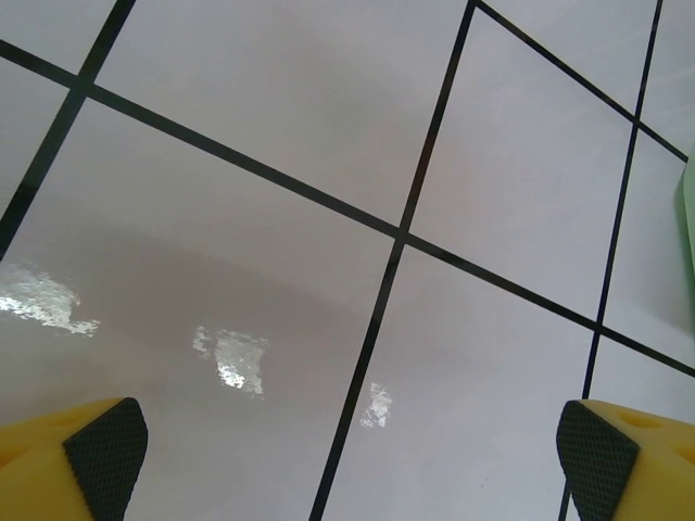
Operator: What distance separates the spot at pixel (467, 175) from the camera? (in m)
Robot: Approximately 0.156 meters.
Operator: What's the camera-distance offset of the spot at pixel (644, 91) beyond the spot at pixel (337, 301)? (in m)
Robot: Approximately 0.070 meters.
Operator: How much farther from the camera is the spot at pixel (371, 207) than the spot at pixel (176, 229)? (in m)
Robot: Approximately 0.024 meters.
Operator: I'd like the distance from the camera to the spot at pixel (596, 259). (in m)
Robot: Approximately 0.179 meters.
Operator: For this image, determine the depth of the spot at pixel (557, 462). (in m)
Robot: Approximately 0.162 meters.
